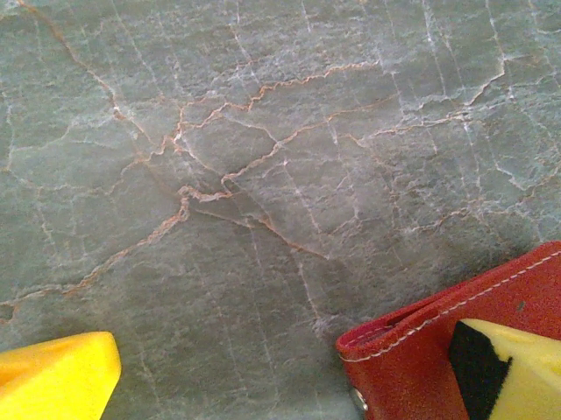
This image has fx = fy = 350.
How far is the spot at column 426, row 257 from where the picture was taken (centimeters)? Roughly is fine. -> 11 cm.
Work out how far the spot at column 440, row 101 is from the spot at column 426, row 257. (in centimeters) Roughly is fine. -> 5 cm.
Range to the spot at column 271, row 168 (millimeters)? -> 99 mm.
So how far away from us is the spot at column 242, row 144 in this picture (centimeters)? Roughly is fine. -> 10 cm.
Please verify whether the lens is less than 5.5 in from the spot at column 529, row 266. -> Yes.
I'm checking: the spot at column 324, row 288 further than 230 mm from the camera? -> No.
